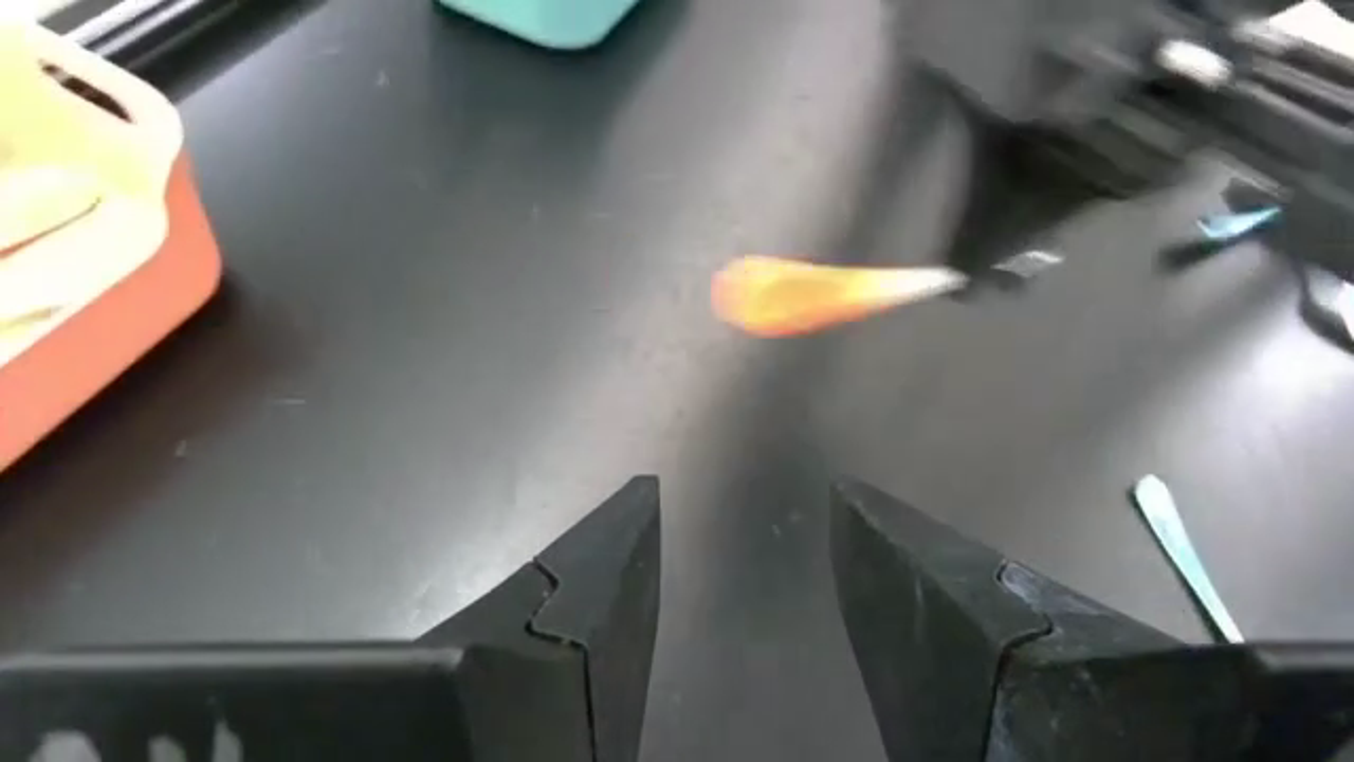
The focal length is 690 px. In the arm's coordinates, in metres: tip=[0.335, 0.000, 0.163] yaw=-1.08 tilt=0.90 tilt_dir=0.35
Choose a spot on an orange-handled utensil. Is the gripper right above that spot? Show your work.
Orange-handled utensil: pixel (815, 297)
Where the gripper would land: (638, 670)
Offset right in the image: about 0.083 m
Offset up in the image: about 0.176 m
Image right, in the arm's axes = (cos(yaw), sin(yaw)) = (cos(-1.08), sin(-1.08)) = (0.471, -0.882)
Image up, in the arm's axes = (-sin(yaw), cos(yaw)) = (0.882, 0.471)
Move = offset right * image right + offset up * image up = 0.083 * (0.471, -0.882) + 0.176 * (0.882, 0.471) = (0.194, 0.010) m
Target = tip + move = (0.335, 0.000) + (0.194, 0.010) = (0.529, 0.010) m
Length of the move = sqrt(0.194^2 + 0.010^2) = 0.194 m
Lined up (within 0.02 m)? 0.194 >= 0.02, so no
